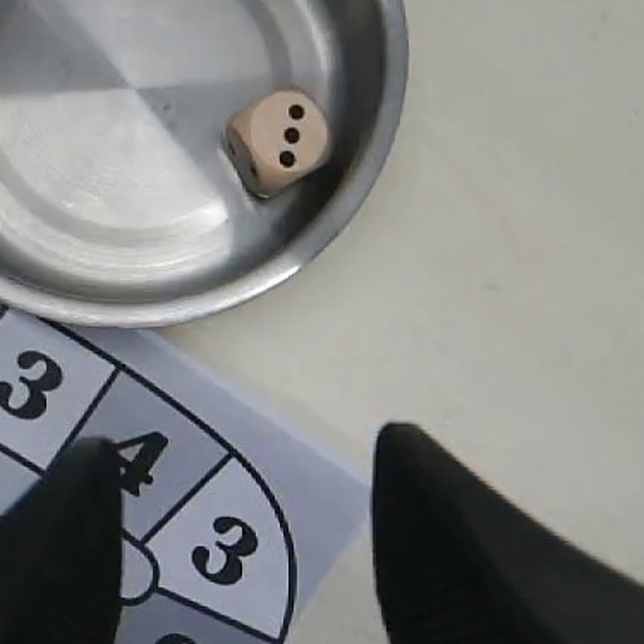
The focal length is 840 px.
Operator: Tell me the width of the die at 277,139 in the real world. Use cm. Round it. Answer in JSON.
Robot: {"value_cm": 4}
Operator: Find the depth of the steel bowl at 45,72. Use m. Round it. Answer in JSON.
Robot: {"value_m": 0.31}
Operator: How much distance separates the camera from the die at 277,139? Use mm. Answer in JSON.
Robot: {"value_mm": 279}
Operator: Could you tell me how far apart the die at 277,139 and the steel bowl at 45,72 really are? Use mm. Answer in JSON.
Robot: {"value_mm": 91}
